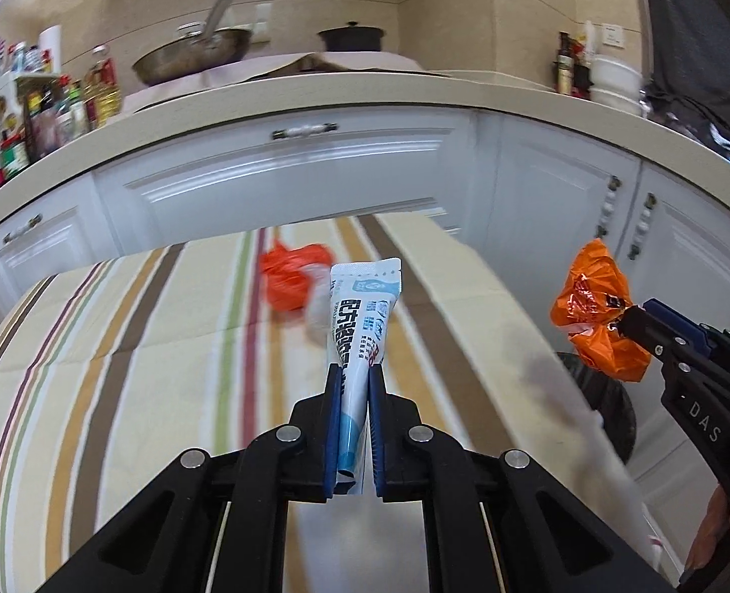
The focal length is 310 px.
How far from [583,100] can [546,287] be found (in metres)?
0.40

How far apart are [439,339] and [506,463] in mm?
181

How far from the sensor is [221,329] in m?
0.26

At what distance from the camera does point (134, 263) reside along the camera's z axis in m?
0.37

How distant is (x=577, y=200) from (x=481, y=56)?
1.677ft

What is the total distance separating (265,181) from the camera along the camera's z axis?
0.51 m

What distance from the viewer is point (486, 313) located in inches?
10.45

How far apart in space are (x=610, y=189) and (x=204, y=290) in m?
0.60

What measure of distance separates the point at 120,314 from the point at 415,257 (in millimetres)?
351

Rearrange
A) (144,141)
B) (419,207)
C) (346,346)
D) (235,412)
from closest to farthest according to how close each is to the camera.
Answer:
(346,346) → (235,412) → (144,141) → (419,207)

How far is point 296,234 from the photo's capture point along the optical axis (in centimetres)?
40.2

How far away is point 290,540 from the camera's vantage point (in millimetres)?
124

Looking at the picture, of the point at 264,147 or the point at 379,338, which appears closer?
the point at 379,338

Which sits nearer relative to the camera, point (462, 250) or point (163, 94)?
point (462, 250)

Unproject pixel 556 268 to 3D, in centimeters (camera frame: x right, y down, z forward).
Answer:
(40.2, -5.9, 56.1)

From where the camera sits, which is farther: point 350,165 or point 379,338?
point 350,165

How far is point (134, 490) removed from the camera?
5.16 inches

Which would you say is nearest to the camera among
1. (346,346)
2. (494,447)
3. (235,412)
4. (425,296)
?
(346,346)

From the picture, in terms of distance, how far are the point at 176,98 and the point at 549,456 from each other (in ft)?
2.16

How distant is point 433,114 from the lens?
1.847 ft

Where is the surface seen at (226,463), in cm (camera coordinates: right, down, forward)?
(-3.7, 4.5, 6.9)

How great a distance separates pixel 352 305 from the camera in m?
0.16

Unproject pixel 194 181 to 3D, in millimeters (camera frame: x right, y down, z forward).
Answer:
(-296, -201, 455)
